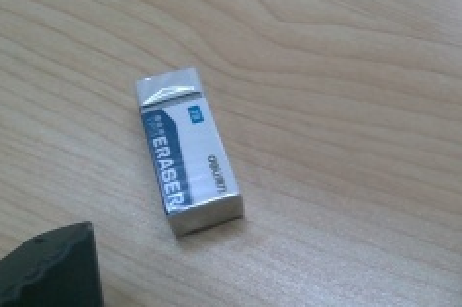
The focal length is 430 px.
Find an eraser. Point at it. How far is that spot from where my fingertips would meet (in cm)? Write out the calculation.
Where the fingertips would meet: at (303, 237), depth ≈ 11.2 cm
Eraser: at (190, 163), depth ≈ 10.2 cm
Forward = object depth − fingertip depth = 10.2 − 11.2 = -1.0 cm
Right of the fingertips ≈ -2.8 cm
Down from the fingertips ≈ -1.8 cm
Total distance = √(forward² + right² + down²) = √((-1.0)² + (-2.8)² + (-1.8)²) = 3.5 cm
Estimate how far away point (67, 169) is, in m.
0.115
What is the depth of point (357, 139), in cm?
11.9
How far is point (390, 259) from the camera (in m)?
0.103
